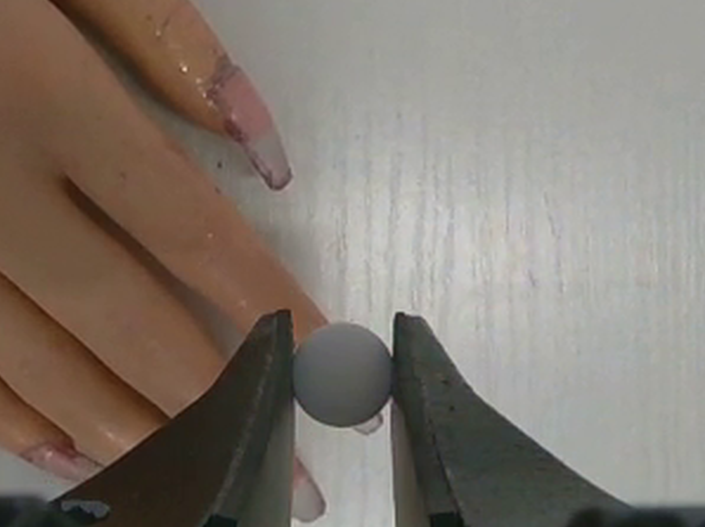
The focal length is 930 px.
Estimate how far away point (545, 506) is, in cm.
7.7
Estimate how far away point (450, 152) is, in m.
0.20
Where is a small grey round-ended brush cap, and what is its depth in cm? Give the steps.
Pixel: (341, 367)
Endpoints: (343, 322), (343, 426)
Span in pixels = 426 - 322 = 104 px
Actual span ~ 1.5 cm
Depth = focal length * actual span / span in pixels = 930 * 1.5 / 104 = 13.4 cm
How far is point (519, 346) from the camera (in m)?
0.21
